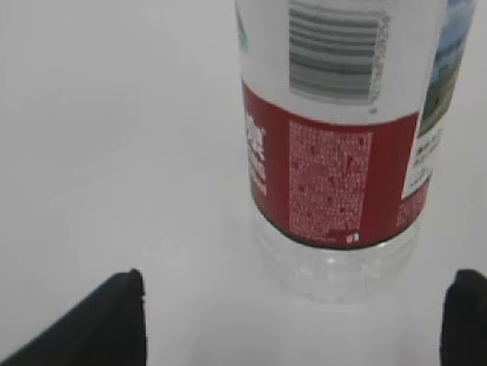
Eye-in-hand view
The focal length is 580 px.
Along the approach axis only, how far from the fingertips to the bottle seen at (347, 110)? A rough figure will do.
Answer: 4 centimetres
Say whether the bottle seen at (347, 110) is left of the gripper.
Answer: No
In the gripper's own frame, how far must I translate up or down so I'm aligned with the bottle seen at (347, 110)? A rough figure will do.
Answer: 3 centimetres up
